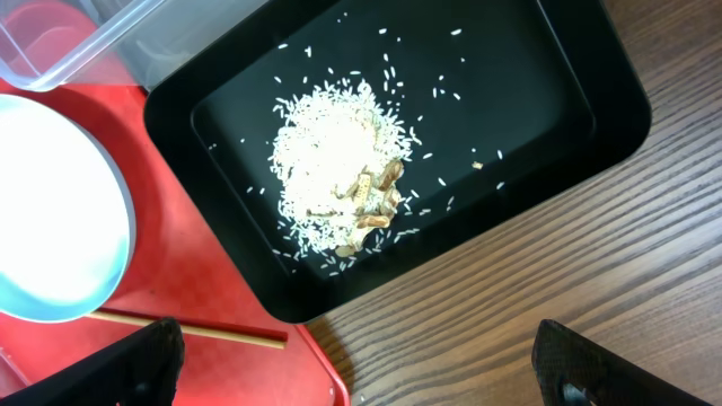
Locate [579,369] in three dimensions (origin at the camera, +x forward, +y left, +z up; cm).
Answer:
(7.5, -4.6, -3.5)

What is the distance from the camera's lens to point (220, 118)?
0.271 meters

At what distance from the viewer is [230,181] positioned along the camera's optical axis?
281mm

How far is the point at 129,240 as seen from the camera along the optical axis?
0.277 m

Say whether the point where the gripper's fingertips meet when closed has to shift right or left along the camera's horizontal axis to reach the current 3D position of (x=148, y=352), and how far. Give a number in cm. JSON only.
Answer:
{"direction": "left", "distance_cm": 4.6}

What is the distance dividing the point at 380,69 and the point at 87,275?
298mm

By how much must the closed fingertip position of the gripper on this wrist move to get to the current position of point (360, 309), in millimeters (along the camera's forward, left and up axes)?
(200, -3, -52)

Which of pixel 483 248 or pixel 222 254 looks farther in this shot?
pixel 222 254

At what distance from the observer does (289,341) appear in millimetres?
306

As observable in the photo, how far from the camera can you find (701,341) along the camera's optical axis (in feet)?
0.877

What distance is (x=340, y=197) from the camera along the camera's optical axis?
26.5 cm

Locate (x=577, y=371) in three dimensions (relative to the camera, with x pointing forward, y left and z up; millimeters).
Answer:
(76, -46, -36)

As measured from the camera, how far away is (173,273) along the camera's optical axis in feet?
0.999

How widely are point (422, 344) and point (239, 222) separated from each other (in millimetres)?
174

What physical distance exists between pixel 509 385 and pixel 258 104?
294mm

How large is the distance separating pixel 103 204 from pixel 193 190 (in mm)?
104

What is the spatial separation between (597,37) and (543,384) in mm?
204

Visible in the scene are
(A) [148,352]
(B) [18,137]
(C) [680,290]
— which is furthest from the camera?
(B) [18,137]

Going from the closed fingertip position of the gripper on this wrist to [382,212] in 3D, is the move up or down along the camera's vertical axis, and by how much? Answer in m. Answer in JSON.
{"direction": "up", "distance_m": 0.027}

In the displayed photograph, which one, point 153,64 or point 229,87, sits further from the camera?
point 229,87

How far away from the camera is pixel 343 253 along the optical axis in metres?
0.282

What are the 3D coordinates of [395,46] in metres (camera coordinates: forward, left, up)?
(0.246, -0.026, 0.105)

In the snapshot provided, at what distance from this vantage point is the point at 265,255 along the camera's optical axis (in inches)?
11.18

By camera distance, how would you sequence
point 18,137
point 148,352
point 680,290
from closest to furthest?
point 148,352 → point 680,290 → point 18,137

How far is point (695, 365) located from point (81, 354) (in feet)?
1.678

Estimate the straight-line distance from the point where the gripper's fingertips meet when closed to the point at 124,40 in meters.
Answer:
0.176
